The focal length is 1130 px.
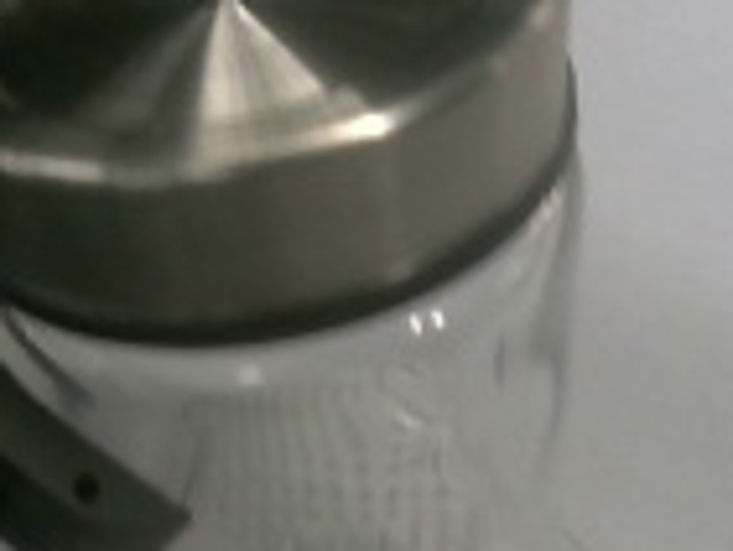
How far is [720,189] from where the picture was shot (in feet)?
1.044

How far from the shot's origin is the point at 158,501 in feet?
0.394

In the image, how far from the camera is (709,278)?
294mm

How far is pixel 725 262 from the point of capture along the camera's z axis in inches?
11.72

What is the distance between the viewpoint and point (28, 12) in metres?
0.124

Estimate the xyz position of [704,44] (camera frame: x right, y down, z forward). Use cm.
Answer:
(10.4, -7.1, 36.9)

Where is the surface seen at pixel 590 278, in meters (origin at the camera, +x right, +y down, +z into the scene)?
(0.057, 0.001, 0.298)

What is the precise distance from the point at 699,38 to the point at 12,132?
0.301m

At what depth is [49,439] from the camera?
4.66 inches

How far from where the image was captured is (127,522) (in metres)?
0.118

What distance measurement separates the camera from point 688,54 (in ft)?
1.204

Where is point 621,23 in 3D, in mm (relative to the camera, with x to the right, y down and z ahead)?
(81, -80, 382)

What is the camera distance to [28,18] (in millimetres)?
124
